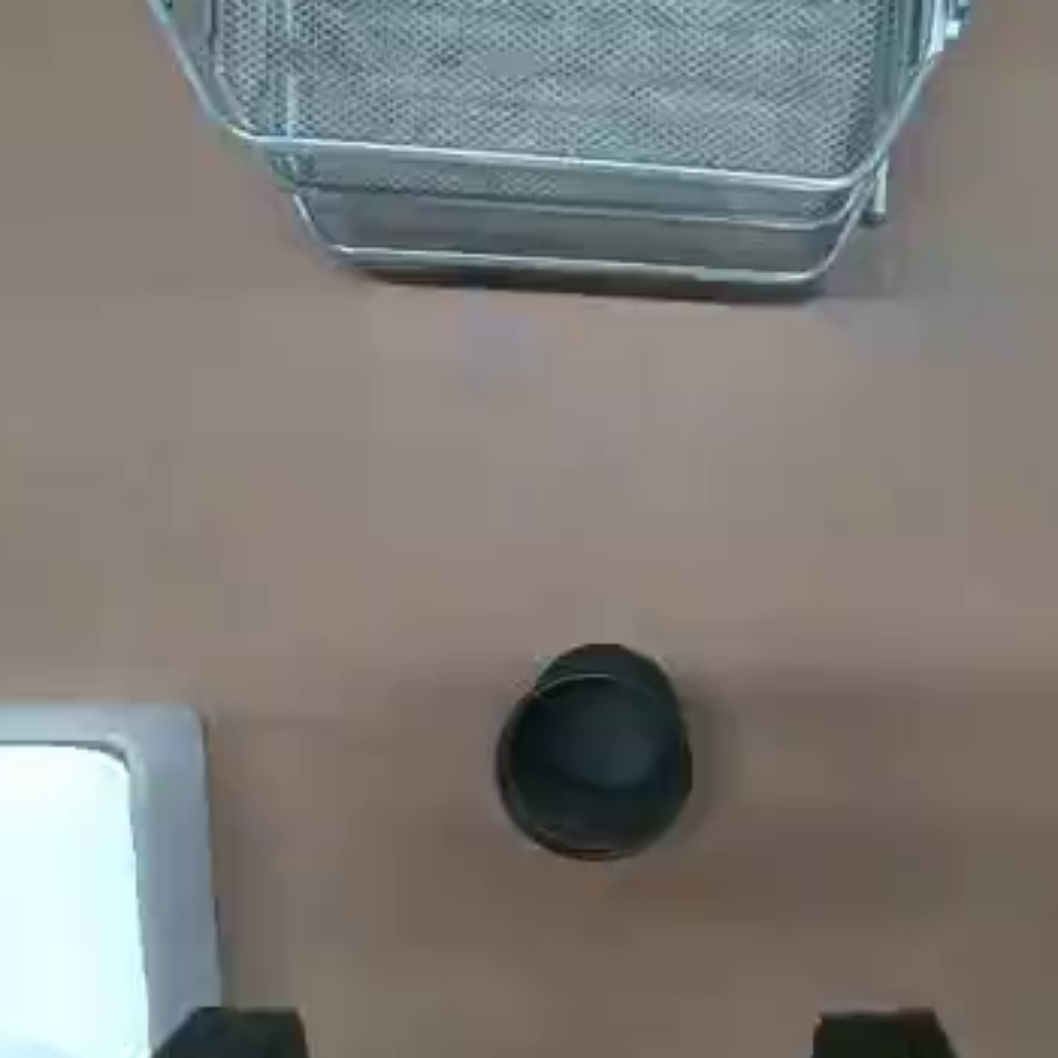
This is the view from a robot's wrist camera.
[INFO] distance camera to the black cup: 631 millimeters.
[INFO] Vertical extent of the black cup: 89 millimeters.
